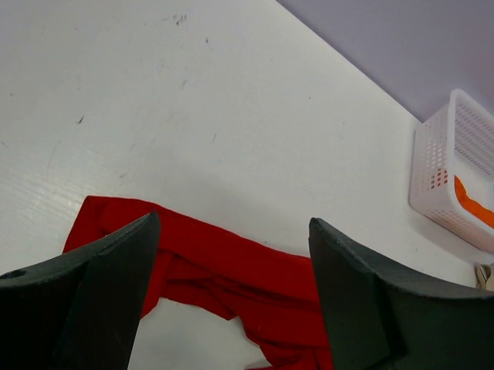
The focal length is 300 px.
> How far off is the red cloth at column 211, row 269 from the hand's fingertips?
22.0 cm
